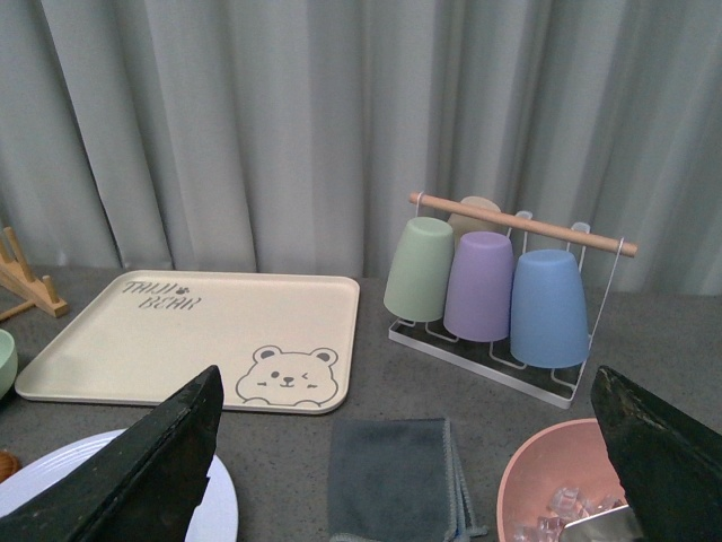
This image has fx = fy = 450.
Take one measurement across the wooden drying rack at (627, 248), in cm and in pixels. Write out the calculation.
Actual span ~ 26.0 cm
Edge pixels: (410, 195), (636, 251)
Span in pixels = sqrt((636 - 410)**2 + (251 - 195)**2) = 233 px
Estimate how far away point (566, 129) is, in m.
0.61
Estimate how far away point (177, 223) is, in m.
0.71
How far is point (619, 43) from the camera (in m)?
0.55
